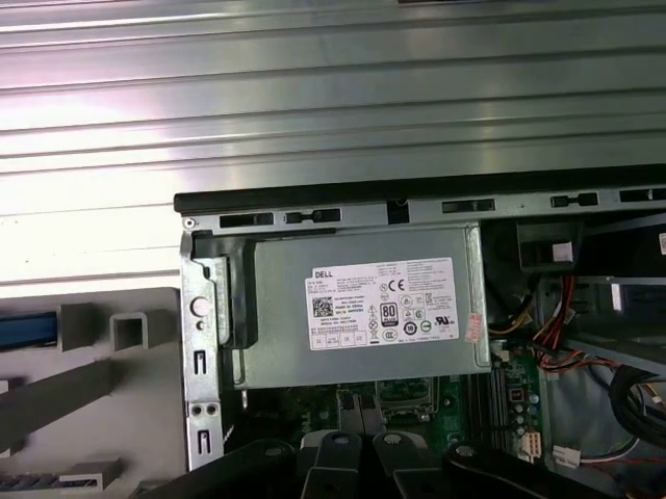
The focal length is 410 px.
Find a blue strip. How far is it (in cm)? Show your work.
Location: (23, 329)
Endpoints: (26, 315), (30, 347)
Size in the image = sqrt((30 - 26)^2 + (347 - 315)^2) = 32 px
Real size ≈ 2.4 cm
Depth = focal length * real size / size in the image = 410 * 2.4 / 32 = 30.8 cm
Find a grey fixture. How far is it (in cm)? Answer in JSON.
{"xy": [116, 333], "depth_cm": 32.9}
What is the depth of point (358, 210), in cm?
20.7
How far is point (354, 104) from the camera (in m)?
0.38
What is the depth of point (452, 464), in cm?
10.2
